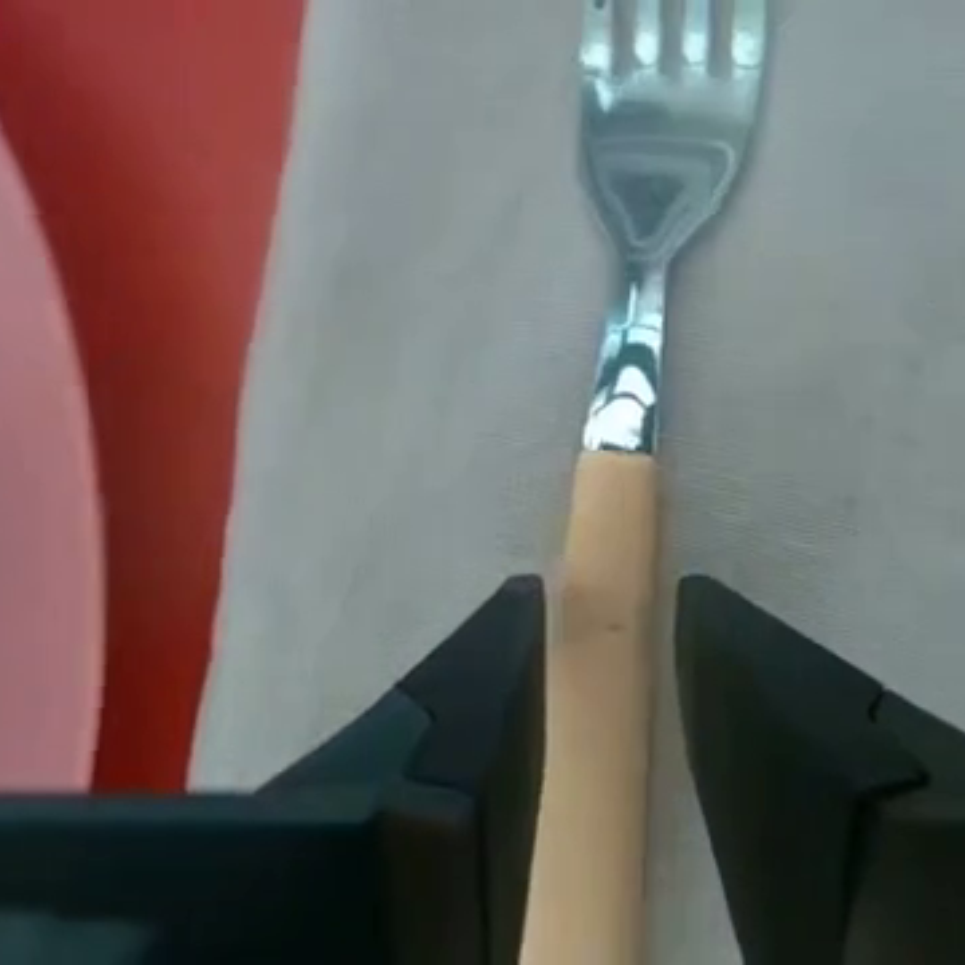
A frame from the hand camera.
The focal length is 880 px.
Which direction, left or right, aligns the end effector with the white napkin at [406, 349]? left
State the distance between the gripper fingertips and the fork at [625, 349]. 34 millimeters
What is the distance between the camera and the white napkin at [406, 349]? 116 millimeters
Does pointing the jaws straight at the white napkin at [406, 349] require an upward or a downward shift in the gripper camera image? up
